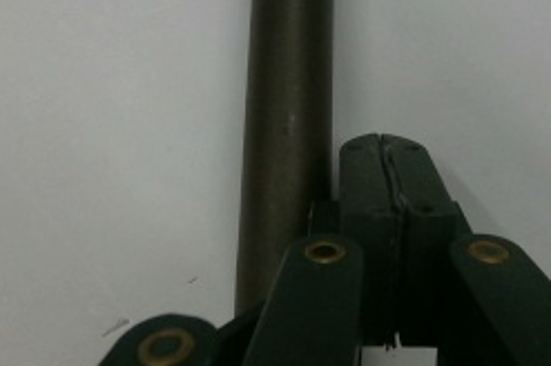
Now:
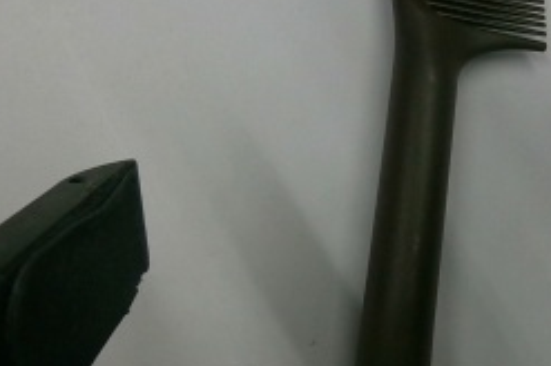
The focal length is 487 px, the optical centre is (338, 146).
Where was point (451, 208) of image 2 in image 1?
[349, 98]
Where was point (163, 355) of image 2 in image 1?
[6, 318]
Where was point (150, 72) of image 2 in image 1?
out of view
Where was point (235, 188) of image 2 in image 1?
[81, 105]
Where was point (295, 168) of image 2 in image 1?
[154, 72]
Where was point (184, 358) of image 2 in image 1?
[32, 317]
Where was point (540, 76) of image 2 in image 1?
out of view
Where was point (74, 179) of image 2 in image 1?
on the gripper
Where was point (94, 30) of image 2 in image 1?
out of view
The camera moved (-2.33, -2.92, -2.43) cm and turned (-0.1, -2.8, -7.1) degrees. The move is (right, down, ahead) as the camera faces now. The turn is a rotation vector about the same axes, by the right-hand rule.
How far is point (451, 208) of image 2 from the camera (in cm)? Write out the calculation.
Same point in image 1: (349, 98)
Lens distortion: small
With the camera's turn undone = (349, 98) rotated by (0.1, 2.8, 7.1) degrees = (379, 100)
Parallax in y = 100 - 208 = -108 px
Pixels from centre = 100 - 146 = -46 px
Depth = (focal length × move down - pixels from centre × move ahead) / parallax = (487 × (-2.92) - (-46) × (-2.43)) / (-108) = (-1422.04 - 111.78) / (-108) = -1533.82 / (-108) = 14.2 cm
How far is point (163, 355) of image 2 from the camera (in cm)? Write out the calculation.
Same point in image 1: (6, 318)
Lens distortion: small
With the camera's turn undone = (6, 318) rotated by (0.1, 2.8, 7.1) degrees = (22, 272)
Parallax in x = 22 - 163 = -141 px
Pixels from centre = 22 - 338 = -316 px
Depth = (focal length × move right - pixels from centre × move ahead) / parallax = (487 × (-2.33) - (-316) × (-2.43)) / (-141) = (-1134.71 - 767.88) / (-141) = -1902.59 / (-141) = 13.5 cm
